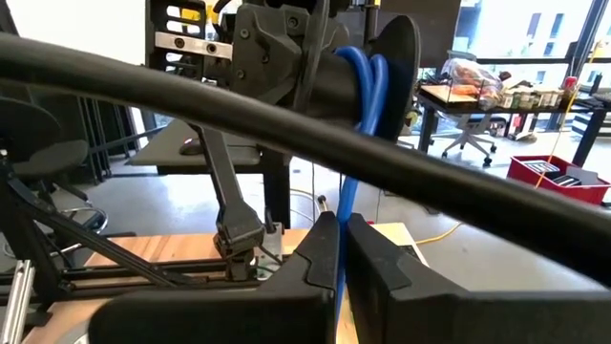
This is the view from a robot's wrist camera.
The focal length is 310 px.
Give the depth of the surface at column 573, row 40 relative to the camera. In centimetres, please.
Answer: 328.8 cm
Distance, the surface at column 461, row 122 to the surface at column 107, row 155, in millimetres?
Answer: 3273 mm
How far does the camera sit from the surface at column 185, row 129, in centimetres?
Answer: 103.7 cm
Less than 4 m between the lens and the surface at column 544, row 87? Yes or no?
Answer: yes
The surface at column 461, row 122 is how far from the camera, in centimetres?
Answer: 301.9 cm
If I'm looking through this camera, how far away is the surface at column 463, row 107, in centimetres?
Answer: 189.7 cm
